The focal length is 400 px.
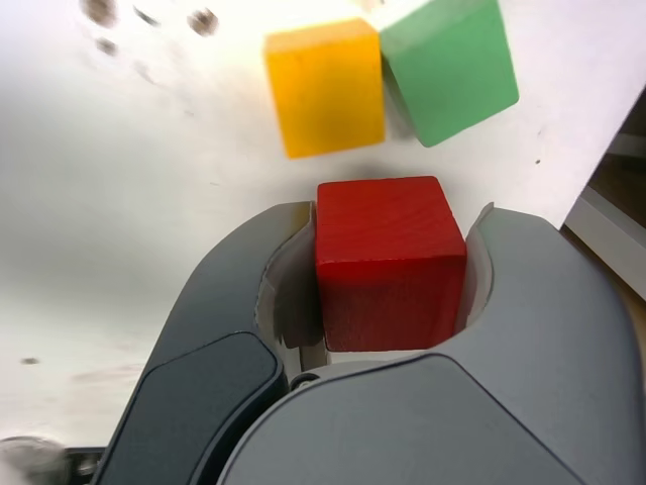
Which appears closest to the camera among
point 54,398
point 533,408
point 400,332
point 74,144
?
point 533,408

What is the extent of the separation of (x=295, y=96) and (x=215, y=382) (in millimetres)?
109

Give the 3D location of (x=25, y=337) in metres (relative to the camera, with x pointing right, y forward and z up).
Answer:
(-0.193, 0.256, -0.062)

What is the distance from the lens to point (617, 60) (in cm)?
18.6

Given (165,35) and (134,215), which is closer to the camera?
(165,35)

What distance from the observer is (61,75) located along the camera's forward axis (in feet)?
0.548

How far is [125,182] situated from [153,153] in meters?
0.023

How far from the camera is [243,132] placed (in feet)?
0.624

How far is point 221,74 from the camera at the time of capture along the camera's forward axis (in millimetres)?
173

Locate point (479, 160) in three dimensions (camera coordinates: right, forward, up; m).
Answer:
(0.086, 0.211, 0.045)

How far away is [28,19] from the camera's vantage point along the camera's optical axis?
15.4cm

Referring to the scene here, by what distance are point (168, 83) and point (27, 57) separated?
0.182 feet

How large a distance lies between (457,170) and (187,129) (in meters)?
0.141

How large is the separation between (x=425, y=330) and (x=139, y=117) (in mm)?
156

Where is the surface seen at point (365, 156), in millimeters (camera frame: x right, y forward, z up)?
(24, 204, 45)

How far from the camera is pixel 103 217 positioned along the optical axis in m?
0.210

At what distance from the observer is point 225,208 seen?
8.42 inches

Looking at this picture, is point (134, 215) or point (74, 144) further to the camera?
point (134, 215)

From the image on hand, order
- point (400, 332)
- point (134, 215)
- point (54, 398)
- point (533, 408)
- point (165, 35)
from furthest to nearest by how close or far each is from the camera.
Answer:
point (54, 398), point (134, 215), point (165, 35), point (400, 332), point (533, 408)

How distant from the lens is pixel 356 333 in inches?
4.57

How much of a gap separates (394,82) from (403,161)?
0.203 feet

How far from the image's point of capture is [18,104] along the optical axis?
0.172 m

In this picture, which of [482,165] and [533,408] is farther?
[482,165]
